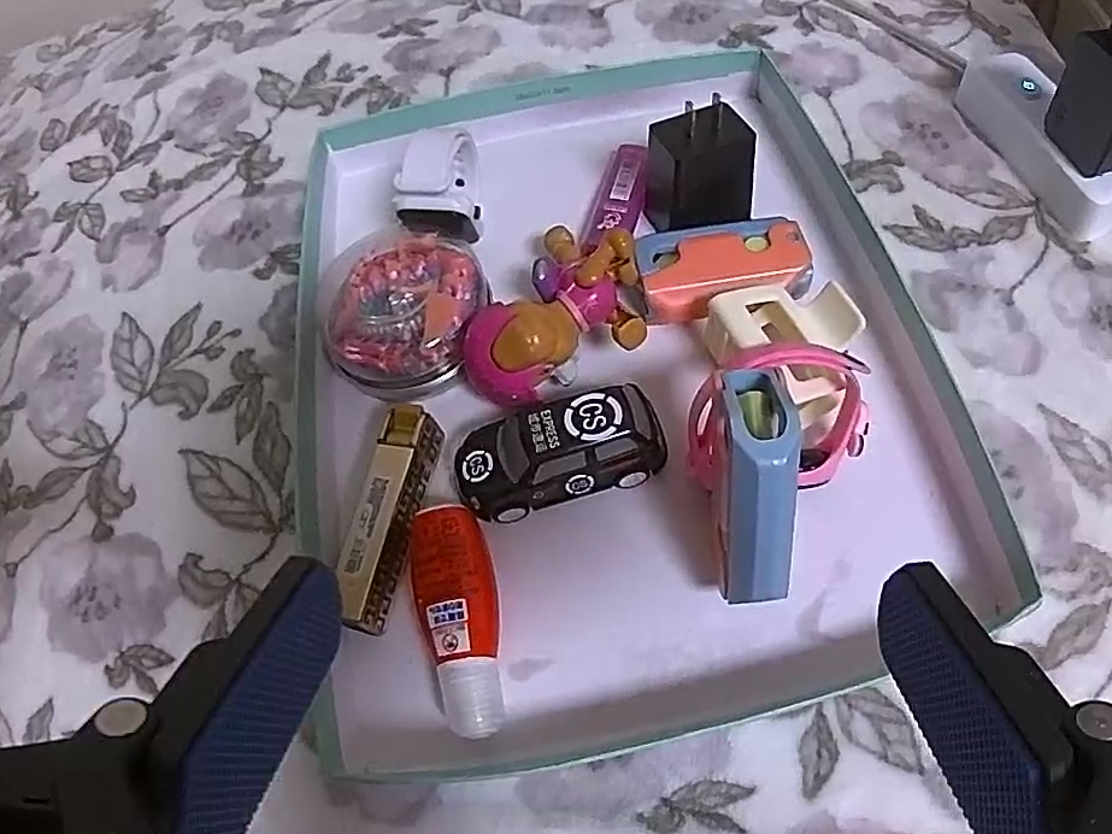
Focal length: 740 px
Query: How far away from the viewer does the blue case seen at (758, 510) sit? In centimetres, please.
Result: Approximately 19.4 cm.
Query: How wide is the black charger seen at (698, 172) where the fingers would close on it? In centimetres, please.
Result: Approximately 4.5 cm.
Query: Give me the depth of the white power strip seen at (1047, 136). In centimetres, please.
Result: Approximately 31.8 cm.
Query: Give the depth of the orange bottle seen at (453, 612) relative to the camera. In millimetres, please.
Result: Approximately 220 mm.
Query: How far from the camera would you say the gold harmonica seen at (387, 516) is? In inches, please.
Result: Approximately 9.3 in.
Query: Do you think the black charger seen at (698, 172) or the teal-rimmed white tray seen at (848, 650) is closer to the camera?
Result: The teal-rimmed white tray.
